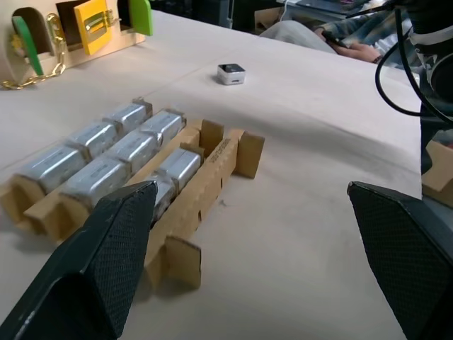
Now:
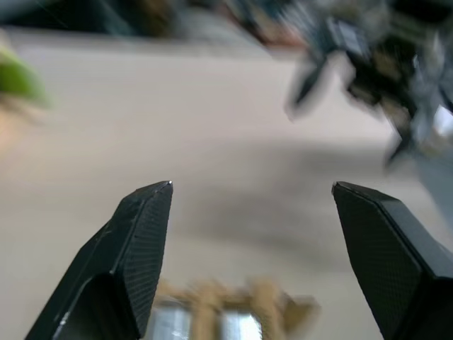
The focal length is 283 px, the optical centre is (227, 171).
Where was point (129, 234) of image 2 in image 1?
on the gripper
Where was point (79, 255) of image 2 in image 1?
on the gripper
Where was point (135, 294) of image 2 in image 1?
on the gripper
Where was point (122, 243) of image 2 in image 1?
on the gripper
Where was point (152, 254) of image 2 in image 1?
on the gripper
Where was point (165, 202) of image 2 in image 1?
on the gripper
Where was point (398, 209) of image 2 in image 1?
on the gripper
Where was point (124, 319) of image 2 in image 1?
on the gripper
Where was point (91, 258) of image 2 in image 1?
on the gripper
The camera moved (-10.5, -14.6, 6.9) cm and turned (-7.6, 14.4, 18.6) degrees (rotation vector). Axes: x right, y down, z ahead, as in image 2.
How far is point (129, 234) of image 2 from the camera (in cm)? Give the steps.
In image 1: it moves with the camera, so can't triangulate
Depth: about 6.4 cm
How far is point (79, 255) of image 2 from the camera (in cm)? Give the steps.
In image 1: it moves with the camera, so can't triangulate
Depth: about 6.2 cm
